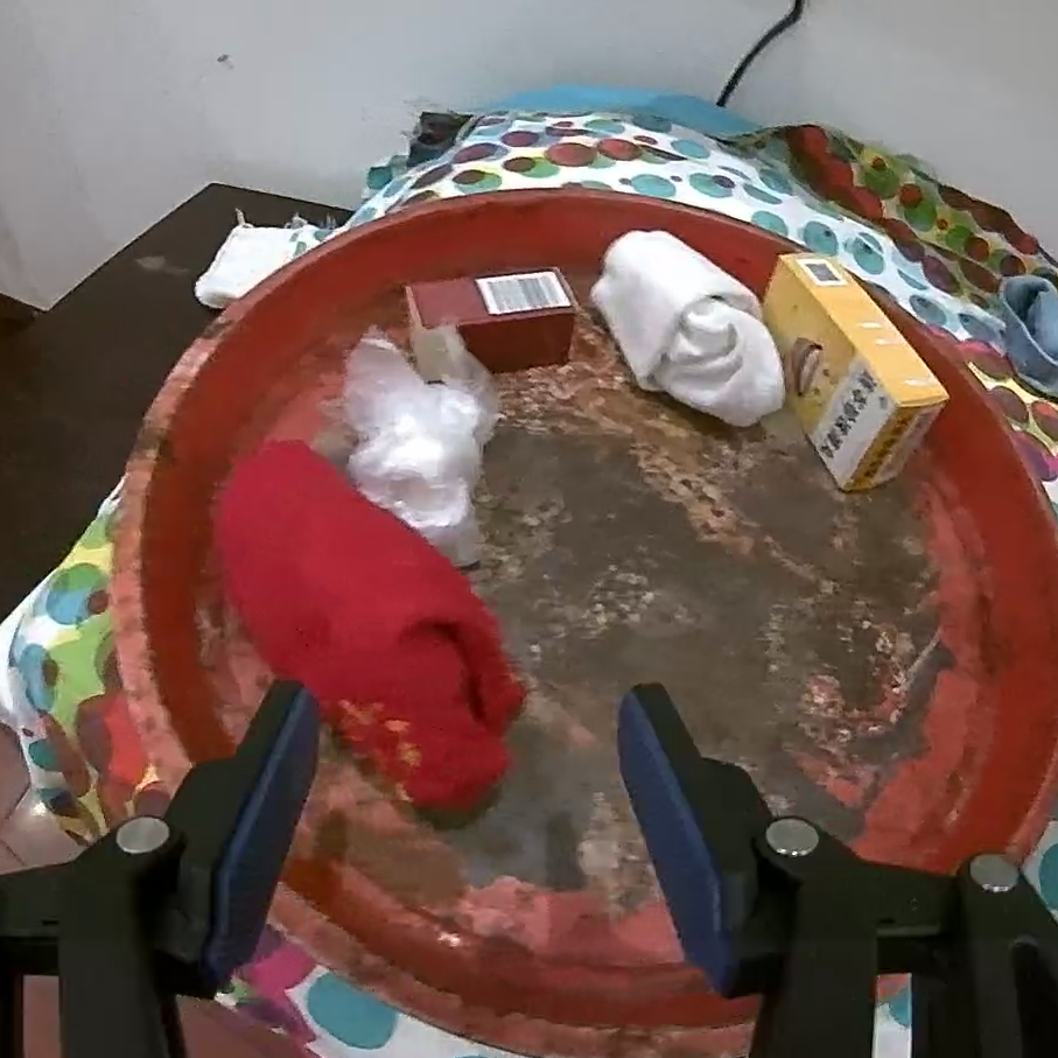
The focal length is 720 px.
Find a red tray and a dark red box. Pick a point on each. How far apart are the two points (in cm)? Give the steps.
Red tray: pixel (883, 654), depth ≈ 21.1 cm
Dark red box: pixel (513, 322), depth ≈ 26.5 cm
Offset across the image ≈ 17.3 cm
Depth offset = 26.5 - 21.1 = 5.4 cm
Distance = sqrt(offset across the image^2 + depth offset^2) = sqrt(17.3^2 + 5.4^2) = 18.1 cm
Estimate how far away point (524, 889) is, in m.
0.17
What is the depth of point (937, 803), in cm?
17.8
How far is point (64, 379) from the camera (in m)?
0.50
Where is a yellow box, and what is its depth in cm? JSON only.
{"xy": [863, 397], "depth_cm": 23.0}
